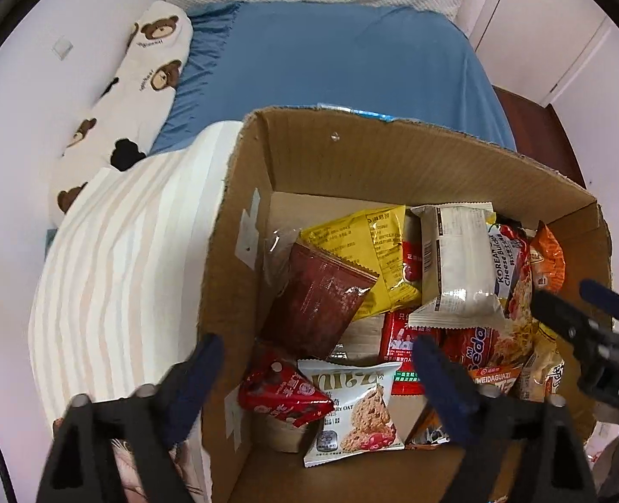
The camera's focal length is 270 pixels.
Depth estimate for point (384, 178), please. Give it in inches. 7.5 inches
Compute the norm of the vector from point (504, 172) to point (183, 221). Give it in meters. 0.273 meters
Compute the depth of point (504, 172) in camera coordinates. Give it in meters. 0.152 meters
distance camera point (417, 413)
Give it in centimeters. 19.5 centimeters
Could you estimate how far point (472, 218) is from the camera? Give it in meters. 0.185 meters
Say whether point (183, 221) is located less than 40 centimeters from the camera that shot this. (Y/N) Y
